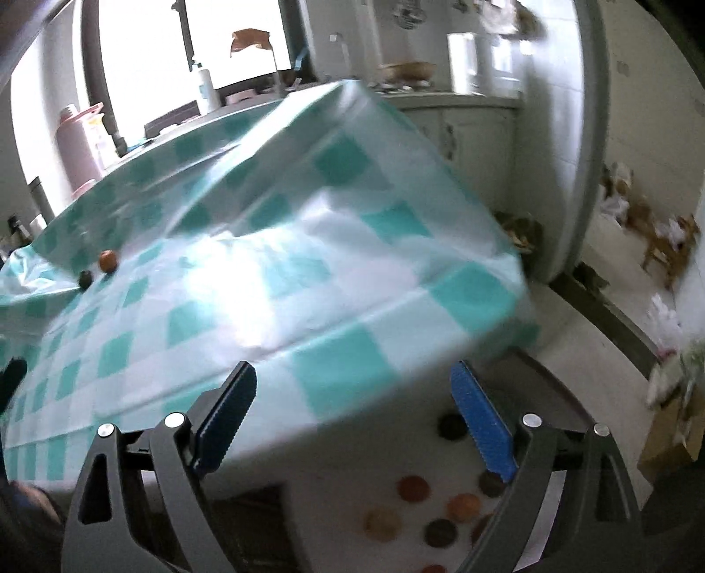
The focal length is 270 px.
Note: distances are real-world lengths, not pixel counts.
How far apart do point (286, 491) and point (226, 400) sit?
0.275 m

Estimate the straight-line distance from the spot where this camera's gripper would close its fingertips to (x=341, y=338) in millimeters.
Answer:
55

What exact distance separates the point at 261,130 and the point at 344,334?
1.215 ft

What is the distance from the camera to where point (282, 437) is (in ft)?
0.448

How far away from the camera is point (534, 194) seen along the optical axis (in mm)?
916

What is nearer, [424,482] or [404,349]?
[404,349]

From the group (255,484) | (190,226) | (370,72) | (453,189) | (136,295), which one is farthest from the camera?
(370,72)

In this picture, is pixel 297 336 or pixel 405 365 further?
pixel 297 336

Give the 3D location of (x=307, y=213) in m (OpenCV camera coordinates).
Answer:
(-0.052, -0.088, 0.296)

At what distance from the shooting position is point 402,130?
256 mm

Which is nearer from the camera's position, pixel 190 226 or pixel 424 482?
pixel 424 482

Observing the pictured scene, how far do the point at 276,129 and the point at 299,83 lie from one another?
80.2cm

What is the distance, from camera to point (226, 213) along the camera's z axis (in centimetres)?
34.2

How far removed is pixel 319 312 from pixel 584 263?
159.0 centimetres

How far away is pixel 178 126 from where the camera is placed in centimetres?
78.7

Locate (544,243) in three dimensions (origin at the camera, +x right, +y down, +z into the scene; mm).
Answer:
(845, -216, 973)

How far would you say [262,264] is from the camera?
26.3 centimetres

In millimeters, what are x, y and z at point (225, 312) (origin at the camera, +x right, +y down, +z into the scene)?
(-113, 18, 220)

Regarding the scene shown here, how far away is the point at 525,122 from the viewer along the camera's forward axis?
765 mm

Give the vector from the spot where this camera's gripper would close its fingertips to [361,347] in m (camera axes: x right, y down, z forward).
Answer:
(0.004, 0.000, 0.047)

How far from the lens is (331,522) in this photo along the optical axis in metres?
0.250

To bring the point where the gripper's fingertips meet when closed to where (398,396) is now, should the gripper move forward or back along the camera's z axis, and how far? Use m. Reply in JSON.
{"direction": "forward", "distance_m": 0.022}

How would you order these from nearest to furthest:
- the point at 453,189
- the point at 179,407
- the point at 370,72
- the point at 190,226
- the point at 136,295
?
the point at 179,407 → the point at 453,189 → the point at 136,295 → the point at 190,226 → the point at 370,72

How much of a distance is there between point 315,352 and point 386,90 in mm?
943

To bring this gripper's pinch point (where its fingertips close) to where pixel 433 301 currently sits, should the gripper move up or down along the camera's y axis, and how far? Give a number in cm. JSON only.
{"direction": "up", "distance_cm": 2.9}

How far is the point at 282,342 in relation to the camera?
18.8 centimetres

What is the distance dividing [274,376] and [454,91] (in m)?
1.054
